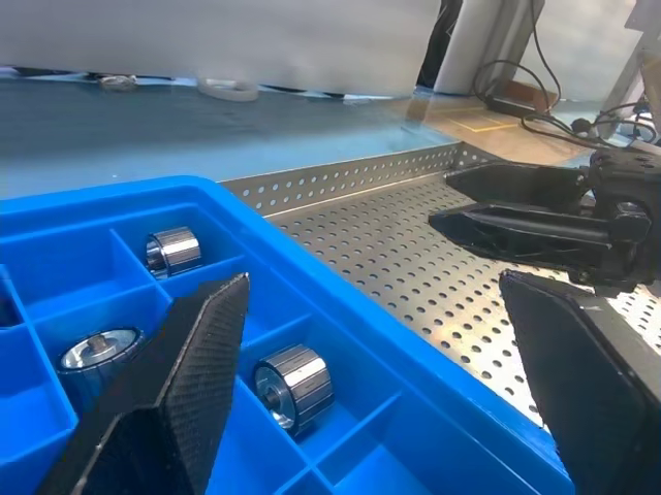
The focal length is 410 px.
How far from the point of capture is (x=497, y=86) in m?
1.13

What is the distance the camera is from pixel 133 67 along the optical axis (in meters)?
0.56

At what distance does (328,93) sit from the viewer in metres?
0.77

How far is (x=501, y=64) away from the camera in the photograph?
43.52 inches

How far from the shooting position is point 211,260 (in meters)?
0.24

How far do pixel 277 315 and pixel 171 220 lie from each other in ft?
0.29

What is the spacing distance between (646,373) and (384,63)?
84.9cm

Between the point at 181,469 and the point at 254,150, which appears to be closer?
the point at 181,469

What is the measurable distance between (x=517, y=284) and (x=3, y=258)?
220 millimetres

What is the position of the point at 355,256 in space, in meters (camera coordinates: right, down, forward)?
(0.020, 0.006, 0.324)

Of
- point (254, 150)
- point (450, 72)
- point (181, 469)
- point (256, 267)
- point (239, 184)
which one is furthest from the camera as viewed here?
point (450, 72)

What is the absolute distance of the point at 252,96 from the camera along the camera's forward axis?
64.2 cm

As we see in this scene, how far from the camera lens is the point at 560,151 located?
2.597 ft

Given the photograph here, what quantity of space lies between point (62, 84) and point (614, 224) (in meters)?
0.62

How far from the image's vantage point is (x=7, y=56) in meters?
0.47

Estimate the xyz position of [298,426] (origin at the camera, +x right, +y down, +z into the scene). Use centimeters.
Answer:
(-1.3, 7.3, 16.5)

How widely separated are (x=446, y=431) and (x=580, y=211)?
134 mm

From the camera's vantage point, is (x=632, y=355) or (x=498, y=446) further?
(x=498, y=446)

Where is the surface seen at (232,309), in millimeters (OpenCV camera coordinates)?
(-23, 14, 94)

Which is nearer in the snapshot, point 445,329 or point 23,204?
point 23,204

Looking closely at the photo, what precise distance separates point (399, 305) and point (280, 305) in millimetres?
101

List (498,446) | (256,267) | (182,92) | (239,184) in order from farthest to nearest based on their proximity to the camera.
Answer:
(182,92) → (239,184) → (256,267) → (498,446)

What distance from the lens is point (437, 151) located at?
52.7 centimetres
